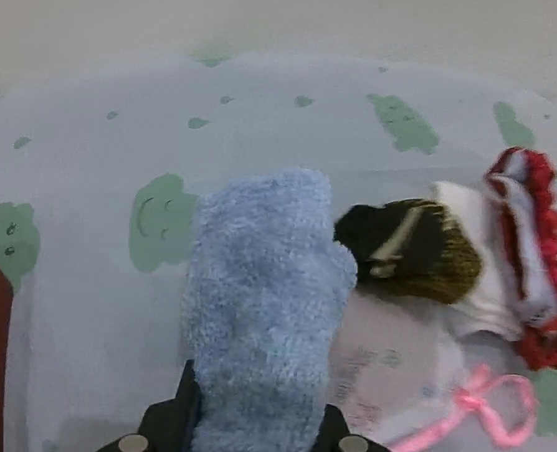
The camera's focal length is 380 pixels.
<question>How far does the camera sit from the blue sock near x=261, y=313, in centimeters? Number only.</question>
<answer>10.0</answer>
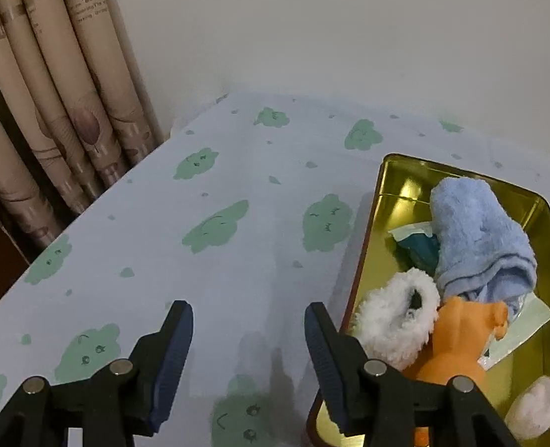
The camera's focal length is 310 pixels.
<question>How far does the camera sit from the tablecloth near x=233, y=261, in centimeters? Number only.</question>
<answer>24.5</answer>
